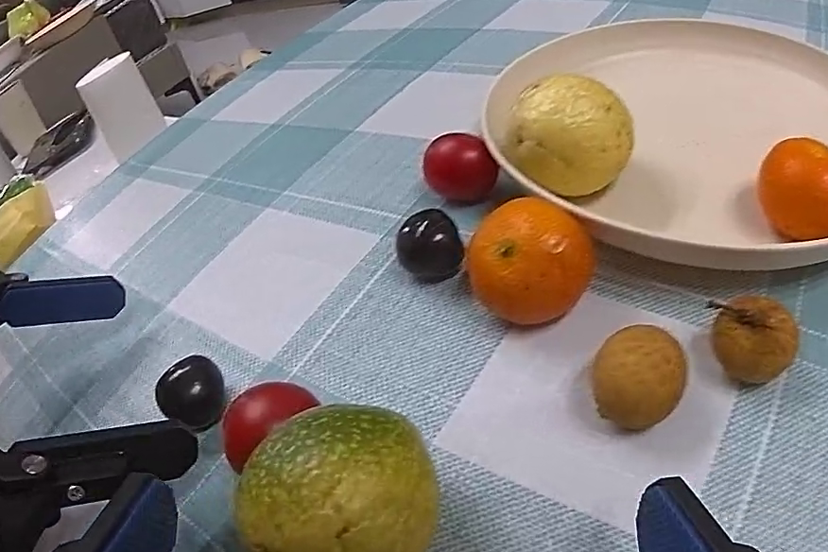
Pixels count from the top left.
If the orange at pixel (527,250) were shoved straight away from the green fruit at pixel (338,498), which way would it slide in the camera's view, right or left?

Right

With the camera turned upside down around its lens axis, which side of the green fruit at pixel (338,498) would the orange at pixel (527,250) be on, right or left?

Left

